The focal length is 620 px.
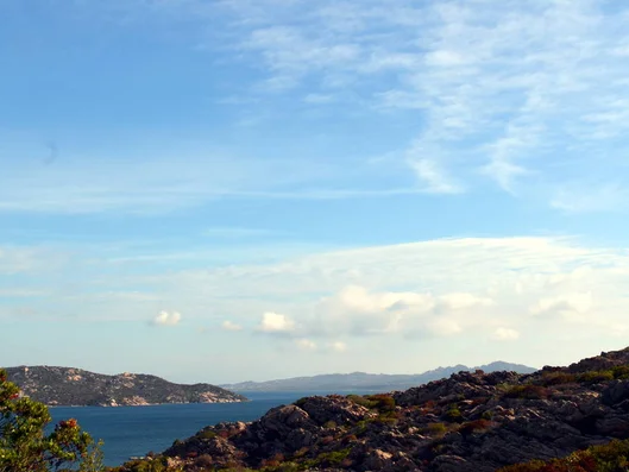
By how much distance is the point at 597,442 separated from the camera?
159 ft

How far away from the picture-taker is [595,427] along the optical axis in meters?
51.4

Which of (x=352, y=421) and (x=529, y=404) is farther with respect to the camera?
(x=352, y=421)

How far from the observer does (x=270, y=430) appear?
7683cm

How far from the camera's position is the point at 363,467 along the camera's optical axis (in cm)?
5399

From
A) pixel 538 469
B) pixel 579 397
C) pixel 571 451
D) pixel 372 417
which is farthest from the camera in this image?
pixel 372 417

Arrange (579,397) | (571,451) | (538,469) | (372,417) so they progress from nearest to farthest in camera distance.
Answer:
1. (538,469)
2. (571,451)
3. (579,397)
4. (372,417)

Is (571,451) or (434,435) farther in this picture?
(434,435)

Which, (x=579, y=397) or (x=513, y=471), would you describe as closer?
(x=513, y=471)

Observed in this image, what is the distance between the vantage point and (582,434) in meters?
50.9

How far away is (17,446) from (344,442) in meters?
43.5

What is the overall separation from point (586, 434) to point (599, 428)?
1.13 m

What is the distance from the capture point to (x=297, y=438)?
73288 millimetres

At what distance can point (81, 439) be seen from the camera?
90.7 ft

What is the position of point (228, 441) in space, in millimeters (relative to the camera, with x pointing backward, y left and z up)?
(-76144, 10570, -25367)

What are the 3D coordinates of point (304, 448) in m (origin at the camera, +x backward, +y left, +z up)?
(-68.43, 1.06, -23.52)

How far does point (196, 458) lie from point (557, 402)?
130ft

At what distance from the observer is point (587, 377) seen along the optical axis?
68.7 meters

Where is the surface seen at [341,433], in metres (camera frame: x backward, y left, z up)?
(-69.66, -3.06, -22.17)

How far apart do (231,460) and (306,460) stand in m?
13.9

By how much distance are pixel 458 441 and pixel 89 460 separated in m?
35.0

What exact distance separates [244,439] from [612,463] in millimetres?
51272

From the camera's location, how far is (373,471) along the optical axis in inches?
2070
